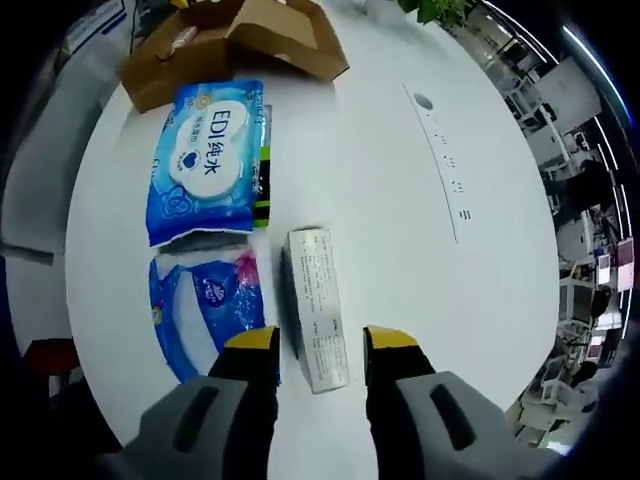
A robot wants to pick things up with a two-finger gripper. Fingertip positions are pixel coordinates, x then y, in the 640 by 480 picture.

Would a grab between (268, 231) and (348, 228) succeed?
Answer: No

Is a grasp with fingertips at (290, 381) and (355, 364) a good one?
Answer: No

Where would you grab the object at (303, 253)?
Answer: [[280, 314], [345, 305]]

